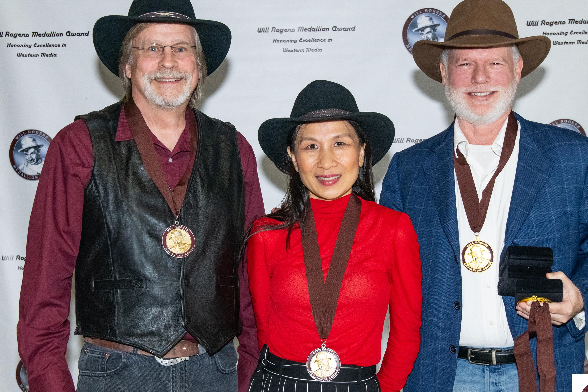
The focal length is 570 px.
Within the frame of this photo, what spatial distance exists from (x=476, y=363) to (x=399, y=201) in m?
0.68

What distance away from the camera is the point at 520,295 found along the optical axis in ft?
6.10

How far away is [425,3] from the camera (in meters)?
3.26

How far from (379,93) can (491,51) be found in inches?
45.2

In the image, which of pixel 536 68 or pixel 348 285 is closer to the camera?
pixel 348 285

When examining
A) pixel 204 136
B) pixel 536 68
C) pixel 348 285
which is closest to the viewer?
pixel 348 285

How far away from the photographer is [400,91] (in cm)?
330

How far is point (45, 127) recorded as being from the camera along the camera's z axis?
11.1 ft

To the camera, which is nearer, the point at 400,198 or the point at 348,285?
the point at 348,285

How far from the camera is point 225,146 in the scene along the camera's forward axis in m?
2.27

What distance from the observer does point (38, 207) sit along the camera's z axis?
6.66 feet

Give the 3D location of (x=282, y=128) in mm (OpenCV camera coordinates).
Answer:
(-43, -249, 2144)

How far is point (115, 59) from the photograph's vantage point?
7.95 feet

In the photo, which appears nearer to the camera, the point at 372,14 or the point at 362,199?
the point at 362,199

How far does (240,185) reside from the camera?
2290 millimetres

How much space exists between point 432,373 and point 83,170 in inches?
56.0

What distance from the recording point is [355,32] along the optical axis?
10.9 ft

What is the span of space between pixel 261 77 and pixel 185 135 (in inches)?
50.4

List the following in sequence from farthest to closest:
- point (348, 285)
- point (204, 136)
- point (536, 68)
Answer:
1. point (536, 68)
2. point (204, 136)
3. point (348, 285)

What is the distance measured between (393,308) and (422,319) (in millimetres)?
163

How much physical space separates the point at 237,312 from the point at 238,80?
163cm

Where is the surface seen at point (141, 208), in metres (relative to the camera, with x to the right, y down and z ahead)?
(-0.54, 0.05, 2.05)

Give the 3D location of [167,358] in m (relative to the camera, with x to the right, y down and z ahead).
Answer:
(-0.44, 0.57, 2.00)
